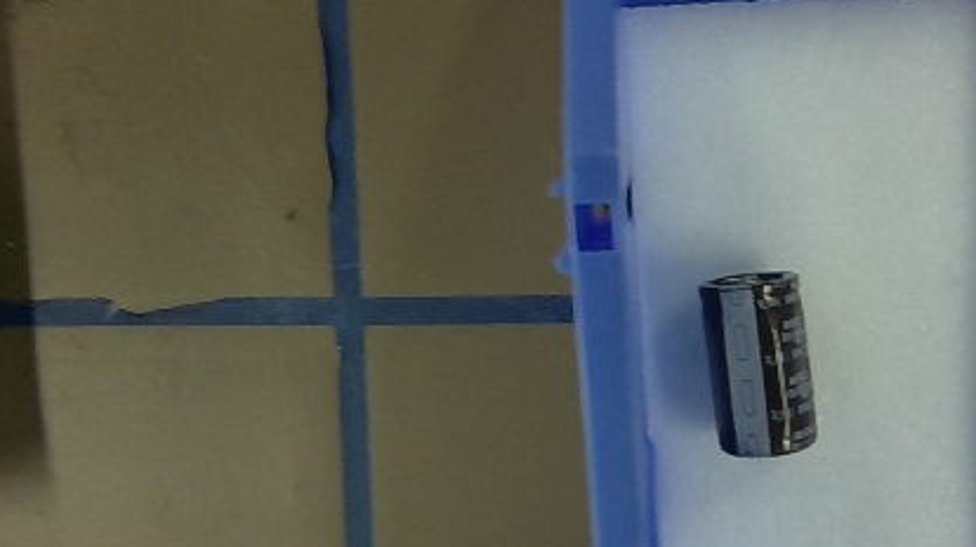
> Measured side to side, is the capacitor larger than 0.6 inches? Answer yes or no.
yes
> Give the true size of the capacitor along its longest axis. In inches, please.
about 2.3 inches
